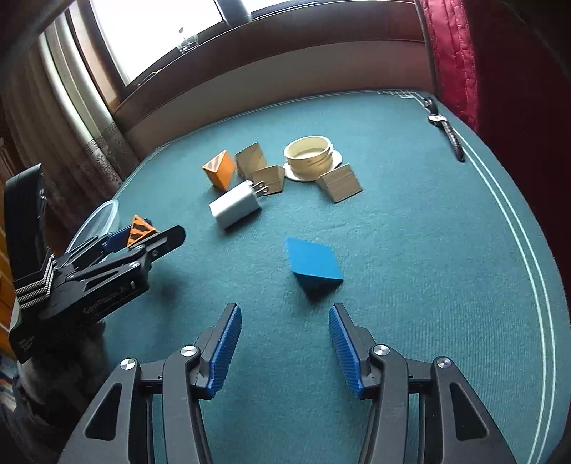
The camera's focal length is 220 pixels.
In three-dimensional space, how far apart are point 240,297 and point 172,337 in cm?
6.9

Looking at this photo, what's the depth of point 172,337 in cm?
15.1

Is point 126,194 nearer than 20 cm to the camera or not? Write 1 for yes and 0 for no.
0

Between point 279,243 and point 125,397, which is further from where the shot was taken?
point 279,243

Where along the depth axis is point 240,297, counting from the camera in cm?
15.4

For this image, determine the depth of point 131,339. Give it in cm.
16.1

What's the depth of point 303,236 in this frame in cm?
17.0

